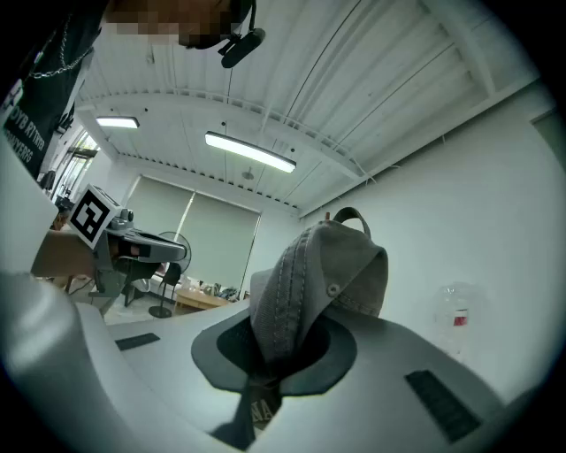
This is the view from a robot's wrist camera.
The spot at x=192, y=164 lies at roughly 2.37 m from the camera.
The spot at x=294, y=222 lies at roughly 3.46 m from the camera.
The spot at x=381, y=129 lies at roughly 1.10 m from the camera.
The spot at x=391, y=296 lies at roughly 1.01 m from the camera.
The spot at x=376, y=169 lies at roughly 1.45 m from the camera.
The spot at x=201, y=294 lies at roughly 2.23 m from the camera.
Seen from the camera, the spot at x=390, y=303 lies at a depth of 0.98 m.
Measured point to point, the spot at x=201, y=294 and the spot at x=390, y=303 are 2.97 m apart.
